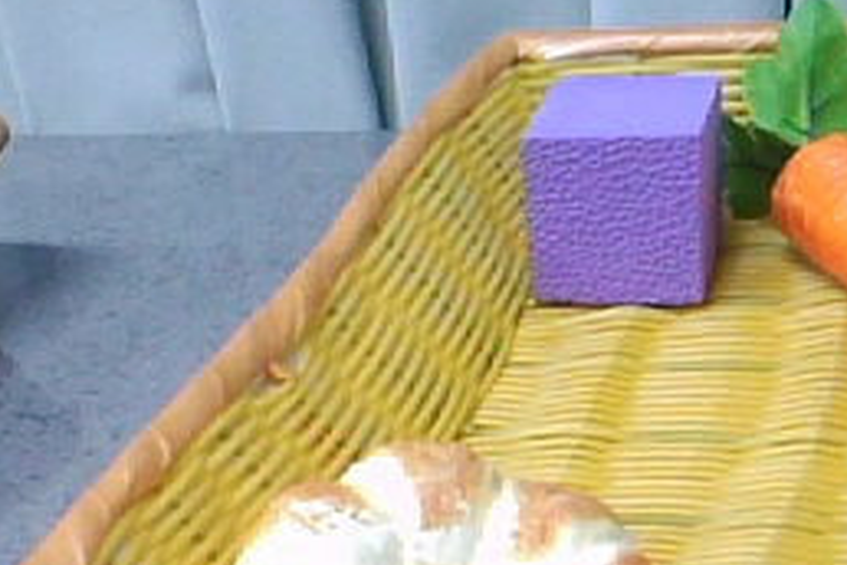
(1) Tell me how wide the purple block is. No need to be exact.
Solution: approx. 61 millimeters
